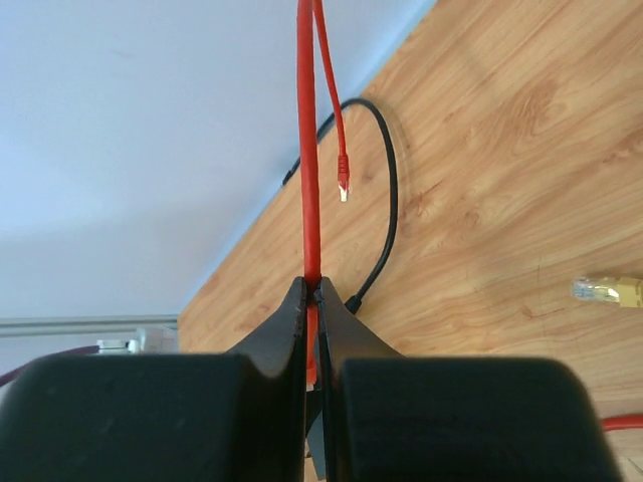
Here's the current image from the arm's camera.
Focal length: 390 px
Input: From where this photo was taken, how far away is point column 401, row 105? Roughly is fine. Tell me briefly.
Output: Approximately 352 mm.
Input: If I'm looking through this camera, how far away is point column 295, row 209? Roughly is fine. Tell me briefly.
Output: 494 mm, roughly.
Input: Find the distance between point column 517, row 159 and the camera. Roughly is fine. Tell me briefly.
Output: Maybe 256 mm.
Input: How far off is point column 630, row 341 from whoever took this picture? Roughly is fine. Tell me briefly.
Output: The depth is 197 mm.
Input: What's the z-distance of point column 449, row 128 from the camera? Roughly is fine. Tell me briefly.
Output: Somewhere near 304 mm.
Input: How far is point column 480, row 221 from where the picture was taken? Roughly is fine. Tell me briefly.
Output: 275 mm.
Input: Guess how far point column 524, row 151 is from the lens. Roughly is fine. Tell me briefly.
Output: Approximately 252 mm.
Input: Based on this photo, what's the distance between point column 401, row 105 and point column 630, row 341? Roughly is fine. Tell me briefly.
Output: Approximately 248 mm.
